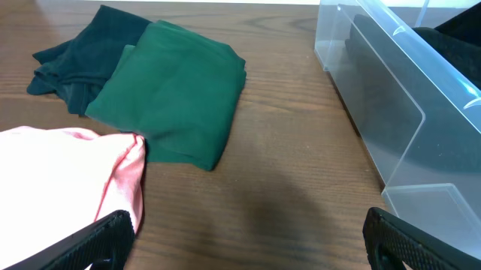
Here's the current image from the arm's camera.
Estimate the width of the green garment @ (x=167, y=97): is it above 30 cm? True or false? -> false
Given that the green garment @ (x=167, y=97) won't move, must the dark green cloth @ (x=74, y=72) go left or right to reach it? -> right
The green garment @ (x=167, y=97) is fixed in place; which horizontal direction should the pink cloth @ (x=71, y=169) be shifted to reach it? -> right
Seen from the camera, does the pink cloth @ (x=71, y=169) appear farther or closer than the dark green cloth @ (x=74, y=72)? -> closer
